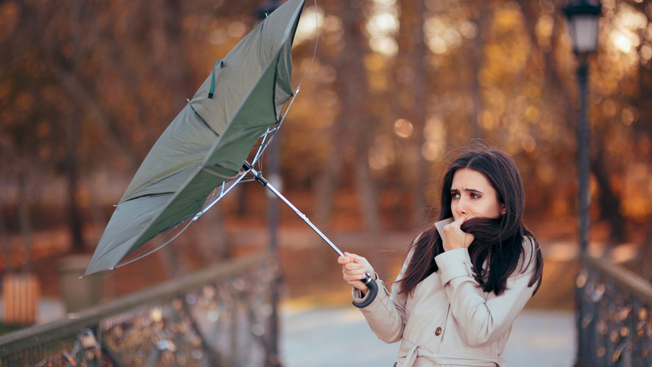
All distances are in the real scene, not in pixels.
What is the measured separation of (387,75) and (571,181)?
6.55 meters

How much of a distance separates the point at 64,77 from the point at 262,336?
812cm

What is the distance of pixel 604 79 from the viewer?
14.1m

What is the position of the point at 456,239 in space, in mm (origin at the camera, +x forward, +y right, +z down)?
(2537, 470, 201)

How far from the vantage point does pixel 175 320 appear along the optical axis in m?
4.75

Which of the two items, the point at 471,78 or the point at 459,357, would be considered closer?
the point at 459,357

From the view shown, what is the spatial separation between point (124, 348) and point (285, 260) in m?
19.2

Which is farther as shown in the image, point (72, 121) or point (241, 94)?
point (72, 121)

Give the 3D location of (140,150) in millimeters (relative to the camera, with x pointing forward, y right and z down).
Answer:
(15266, -4002, -715)

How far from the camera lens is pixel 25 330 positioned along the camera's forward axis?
3082 mm

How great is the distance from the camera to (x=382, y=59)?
764 inches

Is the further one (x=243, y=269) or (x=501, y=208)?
(x=243, y=269)

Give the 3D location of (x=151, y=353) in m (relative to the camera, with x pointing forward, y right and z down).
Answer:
(4.28, -1.05, 1.03)

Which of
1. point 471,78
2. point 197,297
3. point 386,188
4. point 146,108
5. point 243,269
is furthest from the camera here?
point 386,188

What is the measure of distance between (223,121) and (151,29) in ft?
41.6

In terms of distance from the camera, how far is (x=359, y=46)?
15.8 meters

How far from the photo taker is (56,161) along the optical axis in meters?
21.7

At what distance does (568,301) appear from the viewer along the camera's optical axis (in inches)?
526

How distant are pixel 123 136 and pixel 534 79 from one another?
9913 millimetres

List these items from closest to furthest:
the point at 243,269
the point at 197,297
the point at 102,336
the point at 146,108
the point at 102,336 → the point at 197,297 → the point at 243,269 → the point at 146,108

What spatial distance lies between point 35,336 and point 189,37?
556 inches

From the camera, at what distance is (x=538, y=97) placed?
17609 millimetres

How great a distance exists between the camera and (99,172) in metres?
26.7
